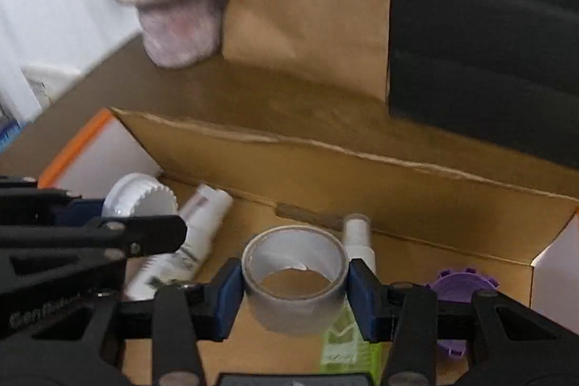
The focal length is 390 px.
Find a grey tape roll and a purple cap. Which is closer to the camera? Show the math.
Grey tape roll: at (301, 247), depth ≈ 14.8 cm
Purple cap: at (453, 286), depth ≈ 20.1 cm
Compare the depths: 14.8 < 20.1
Closer to the camera: grey tape roll
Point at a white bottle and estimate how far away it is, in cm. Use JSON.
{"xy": [205, 210], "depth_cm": 25.7}
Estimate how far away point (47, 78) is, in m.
0.929
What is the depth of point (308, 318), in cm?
12.7
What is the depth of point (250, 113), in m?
0.364
